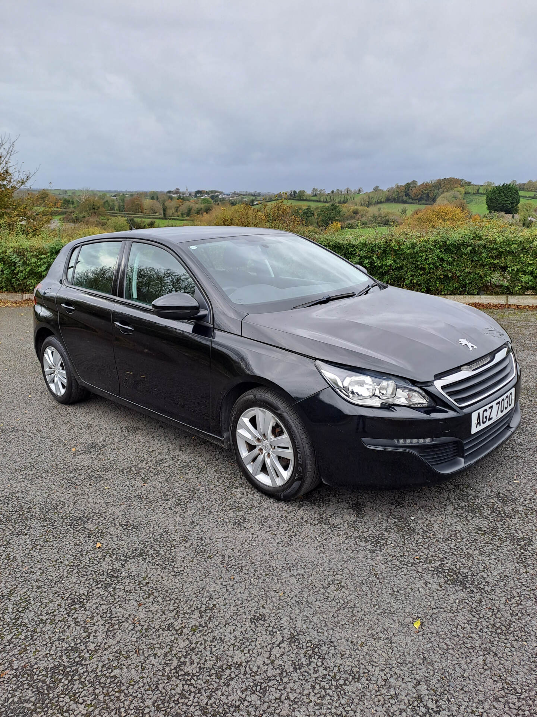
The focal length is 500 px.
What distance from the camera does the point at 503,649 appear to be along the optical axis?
2012 mm

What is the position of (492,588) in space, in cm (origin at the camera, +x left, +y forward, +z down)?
(-105, 235, 107)

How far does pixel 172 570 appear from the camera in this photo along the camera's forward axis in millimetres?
2566

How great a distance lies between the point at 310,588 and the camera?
2408 millimetres

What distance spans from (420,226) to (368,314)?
28.0ft

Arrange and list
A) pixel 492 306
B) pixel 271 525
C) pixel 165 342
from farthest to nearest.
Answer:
1. pixel 492 306
2. pixel 165 342
3. pixel 271 525

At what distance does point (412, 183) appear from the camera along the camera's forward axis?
4238 cm

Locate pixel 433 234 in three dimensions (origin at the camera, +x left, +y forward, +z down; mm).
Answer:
(-3232, 9867, -2434)

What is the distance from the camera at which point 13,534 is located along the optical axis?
2938 mm

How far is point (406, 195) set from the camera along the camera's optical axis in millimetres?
40688

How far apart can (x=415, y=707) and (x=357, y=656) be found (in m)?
0.28

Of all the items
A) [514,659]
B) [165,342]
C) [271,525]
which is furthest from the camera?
[165,342]

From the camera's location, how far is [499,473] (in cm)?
333

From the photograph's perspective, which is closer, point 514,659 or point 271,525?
point 514,659

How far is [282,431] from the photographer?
301cm

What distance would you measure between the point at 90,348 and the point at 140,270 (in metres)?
0.92

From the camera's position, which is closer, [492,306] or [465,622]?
[465,622]

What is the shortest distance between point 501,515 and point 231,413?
5.65 feet

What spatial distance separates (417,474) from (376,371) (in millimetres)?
594

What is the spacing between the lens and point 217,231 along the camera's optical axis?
13.7 feet

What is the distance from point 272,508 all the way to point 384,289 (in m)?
2.06

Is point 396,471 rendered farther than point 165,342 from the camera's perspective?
No

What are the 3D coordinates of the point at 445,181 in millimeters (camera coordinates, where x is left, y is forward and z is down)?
(-16966, 48188, -16966)
